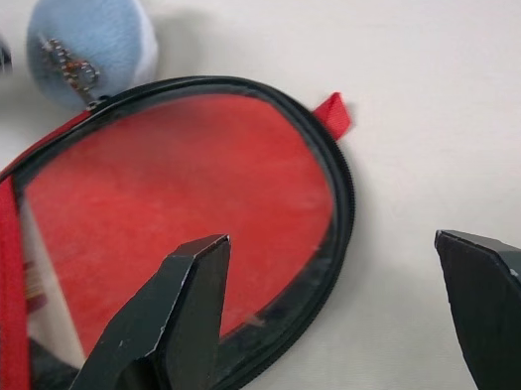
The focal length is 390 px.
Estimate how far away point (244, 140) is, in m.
0.201
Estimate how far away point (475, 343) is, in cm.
8.0
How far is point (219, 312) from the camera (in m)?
0.088
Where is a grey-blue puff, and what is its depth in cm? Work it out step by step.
Pixel: (89, 31)
Opposite edges: (28, 66), (146, 14)
Apparent span = √((146 - 28)² + (66 - 14)²) = 129 px
Physical span ≈ 7.2 cm
Distance = focal length × physical span / apparent span = 390 × 7.2 / 129 = 21.8 cm
